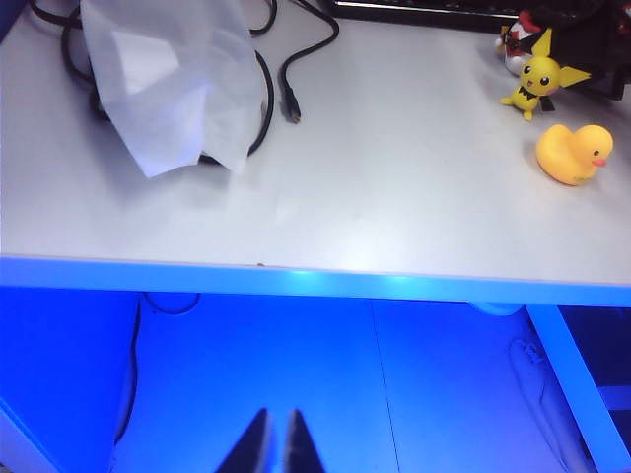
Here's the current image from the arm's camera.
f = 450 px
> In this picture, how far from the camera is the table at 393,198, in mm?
~294 millimetres
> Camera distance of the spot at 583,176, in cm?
~33.9 centimetres
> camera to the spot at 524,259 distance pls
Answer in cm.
~28.4 centimetres
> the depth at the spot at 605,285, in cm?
~28.5 centimetres
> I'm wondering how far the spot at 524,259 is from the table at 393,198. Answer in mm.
~90 millimetres
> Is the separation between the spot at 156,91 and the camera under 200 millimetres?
no
